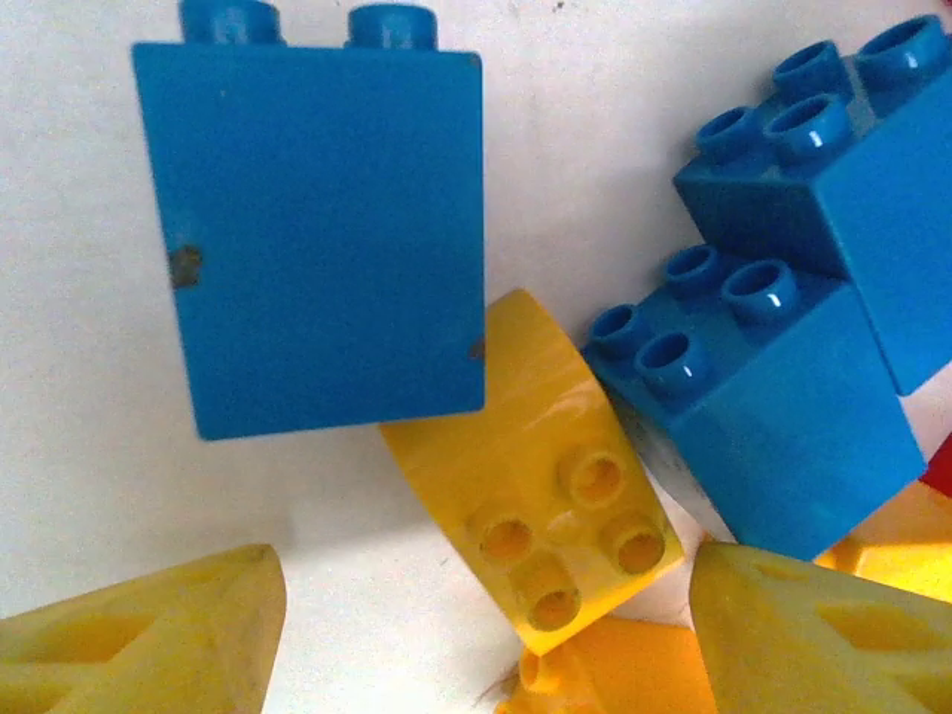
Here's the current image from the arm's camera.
**If the blue block @ (x=319, y=171) were pushed directly away from the blue brick @ (x=748, y=357), would it move to the right or left in the image?**
left

**Which side edge of the frame is the blue brick @ (x=748, y=357) farthest from: left or right?**
left

**Suppose a toss meant for the yellow-orange lego @ (x=533, y=484) hit the blue block @ (x=319, y=171) instead. Did it go wide to the right or left of the target, as seen by the camera?**
left

**In a top-to-bottom list of what's in the photo, would the yellow-orange lego @ (x=533, y=484) be placed after the blue brick @ (x=748, y=357)?**
yes

**Which of the yellow-orange lego @ (x=533, y=484) or the blue block @ (x=319, y=171) would a wiper moving downward from the image's top border reach sooner?**
the blue block

**To touch the blue block @ (x=319, y=171), would the camera have to travel farther than the yellow-orange lego @ (x=533, y=484) is from it?**
no

